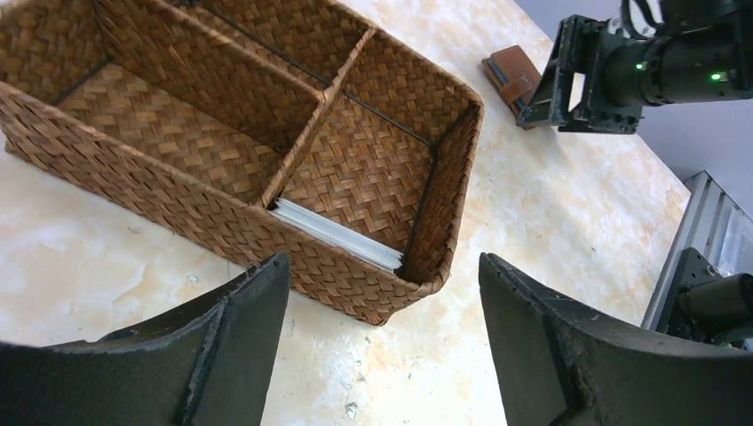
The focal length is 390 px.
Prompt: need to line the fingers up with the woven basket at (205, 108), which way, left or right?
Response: left

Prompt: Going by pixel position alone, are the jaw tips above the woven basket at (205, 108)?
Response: no

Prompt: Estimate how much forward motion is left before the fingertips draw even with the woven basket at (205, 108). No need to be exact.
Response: 6 in

